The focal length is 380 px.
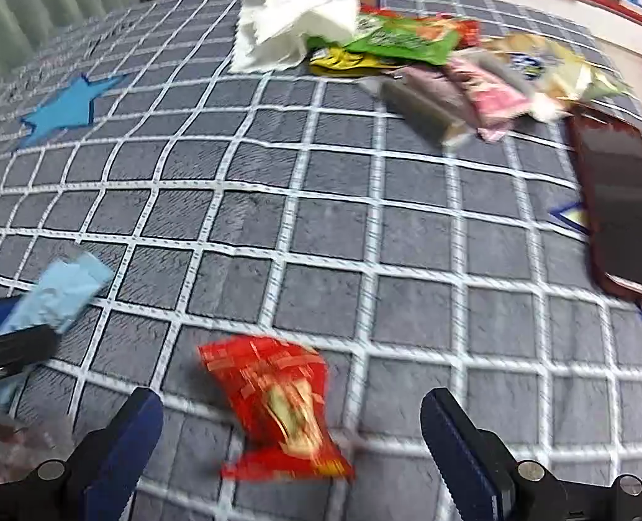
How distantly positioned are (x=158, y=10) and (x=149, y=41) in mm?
110

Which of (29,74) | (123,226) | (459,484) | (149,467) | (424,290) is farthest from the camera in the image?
(29,74)

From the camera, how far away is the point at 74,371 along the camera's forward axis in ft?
0.475

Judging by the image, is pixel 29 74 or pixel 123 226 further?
pixel 29 74

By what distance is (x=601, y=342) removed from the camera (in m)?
0.140

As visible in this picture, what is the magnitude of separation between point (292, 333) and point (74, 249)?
0.134 m

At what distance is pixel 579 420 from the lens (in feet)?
0.405

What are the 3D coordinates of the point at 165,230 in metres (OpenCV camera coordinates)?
(-0.078, -0.016, 0.183)

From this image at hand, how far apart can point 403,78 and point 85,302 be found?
22.6cm

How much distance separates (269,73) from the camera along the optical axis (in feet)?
0.830

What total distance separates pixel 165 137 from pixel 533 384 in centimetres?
24.3

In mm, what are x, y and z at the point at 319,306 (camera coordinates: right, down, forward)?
(-1, 19, 158)

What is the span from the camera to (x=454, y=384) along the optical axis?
137 millimetres

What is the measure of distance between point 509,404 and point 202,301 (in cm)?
13.6

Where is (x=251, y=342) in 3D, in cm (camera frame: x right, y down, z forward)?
(-2.5, 3.0, 13.4)

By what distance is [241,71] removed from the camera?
25.6cm

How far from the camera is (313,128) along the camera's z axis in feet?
0.709

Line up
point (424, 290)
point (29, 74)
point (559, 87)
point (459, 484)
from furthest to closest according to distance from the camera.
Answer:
point (29, 74) → point (559, 87) → point (424, 290) → point (459, 484)

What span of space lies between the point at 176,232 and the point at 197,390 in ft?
0.267

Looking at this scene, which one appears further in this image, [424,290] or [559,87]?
[559,87]

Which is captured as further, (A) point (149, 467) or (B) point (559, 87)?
(B) point (559, 87)

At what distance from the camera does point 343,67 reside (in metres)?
0.239

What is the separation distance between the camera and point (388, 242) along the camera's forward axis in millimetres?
172
